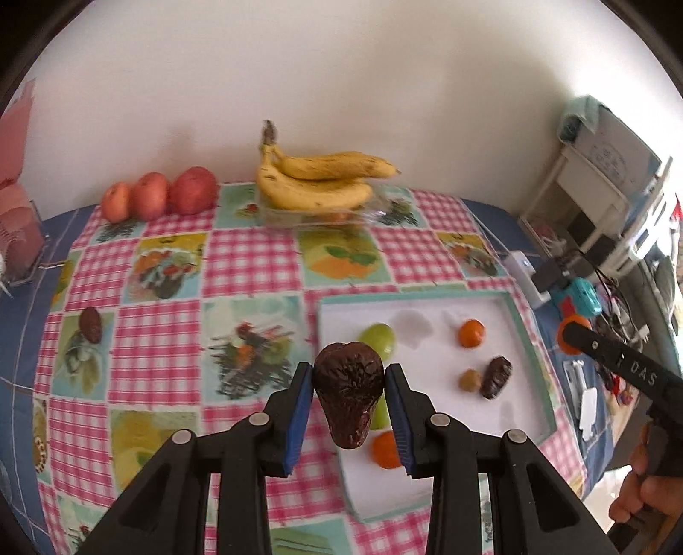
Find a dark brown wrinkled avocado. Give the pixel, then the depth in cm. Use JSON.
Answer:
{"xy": [348, 393], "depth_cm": 10.5}

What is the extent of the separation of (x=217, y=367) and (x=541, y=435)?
411 millimetres

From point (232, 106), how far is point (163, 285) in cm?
28.4

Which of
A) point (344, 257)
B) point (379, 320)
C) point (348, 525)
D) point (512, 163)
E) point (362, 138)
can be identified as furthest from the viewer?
point (512, 163)

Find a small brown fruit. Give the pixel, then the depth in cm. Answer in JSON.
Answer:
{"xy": [470, 380], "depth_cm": 25.8}

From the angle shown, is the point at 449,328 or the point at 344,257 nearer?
the point at 449,328

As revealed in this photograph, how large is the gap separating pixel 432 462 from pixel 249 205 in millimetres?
406

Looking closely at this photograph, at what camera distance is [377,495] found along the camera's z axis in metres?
0.196

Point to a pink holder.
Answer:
[17, 239]

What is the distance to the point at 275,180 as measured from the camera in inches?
11.37

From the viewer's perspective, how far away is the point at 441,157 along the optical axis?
0.441 meters

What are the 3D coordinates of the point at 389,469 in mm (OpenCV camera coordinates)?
(39, 152, 199)

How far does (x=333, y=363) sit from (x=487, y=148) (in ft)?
1.850

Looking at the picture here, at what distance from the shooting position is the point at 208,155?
346mm

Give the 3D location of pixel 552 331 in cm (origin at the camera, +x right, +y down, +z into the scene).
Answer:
(36.8, 5.6, 35.9)

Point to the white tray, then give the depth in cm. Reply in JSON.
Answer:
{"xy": [512, 339], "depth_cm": 32.8}

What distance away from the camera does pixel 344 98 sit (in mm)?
324

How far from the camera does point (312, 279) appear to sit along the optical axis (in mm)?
309

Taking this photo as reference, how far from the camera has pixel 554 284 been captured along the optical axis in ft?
1.146

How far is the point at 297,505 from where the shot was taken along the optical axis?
0.180 meters
